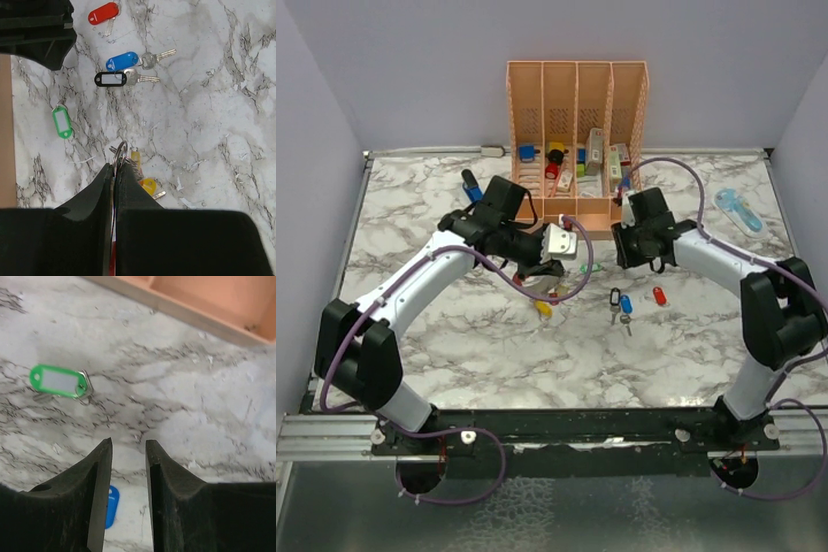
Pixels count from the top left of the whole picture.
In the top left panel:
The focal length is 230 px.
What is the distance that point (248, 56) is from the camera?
31.5 cm

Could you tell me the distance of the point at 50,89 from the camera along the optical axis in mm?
339

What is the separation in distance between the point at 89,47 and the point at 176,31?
12.9cm

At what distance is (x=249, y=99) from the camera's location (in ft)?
1.013

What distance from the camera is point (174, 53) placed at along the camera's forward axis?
325 millimetres

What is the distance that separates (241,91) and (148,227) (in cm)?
32.1

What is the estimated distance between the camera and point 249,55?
12.39 inches

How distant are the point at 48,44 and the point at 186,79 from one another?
0.184m

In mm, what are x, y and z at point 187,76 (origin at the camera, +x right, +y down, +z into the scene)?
(70, -86, 320)

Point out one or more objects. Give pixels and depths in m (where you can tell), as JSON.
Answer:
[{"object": "yellow key", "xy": [146, 186]}, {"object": "red key", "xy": [103, 13], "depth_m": 0.337}, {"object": "black key", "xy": [114, 79], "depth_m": 0.327}, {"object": "blue key", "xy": [122, 61], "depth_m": 0.328}, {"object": "keyring", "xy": [121, 154]}]

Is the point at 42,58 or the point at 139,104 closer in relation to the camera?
the point at 42,58

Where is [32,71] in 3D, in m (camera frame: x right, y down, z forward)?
(-0.165, -0.104, 0.345)

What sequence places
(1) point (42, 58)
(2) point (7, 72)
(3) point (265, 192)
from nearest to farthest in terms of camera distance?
(1) point (42, 58)
(3) point (265, 192)
(2) point (7, 72)

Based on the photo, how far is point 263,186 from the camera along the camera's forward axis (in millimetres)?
296

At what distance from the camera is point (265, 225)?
0.292 m

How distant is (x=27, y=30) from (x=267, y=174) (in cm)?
31.9

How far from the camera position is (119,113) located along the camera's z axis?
1.065ft

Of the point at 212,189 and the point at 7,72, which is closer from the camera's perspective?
the point at 212,189
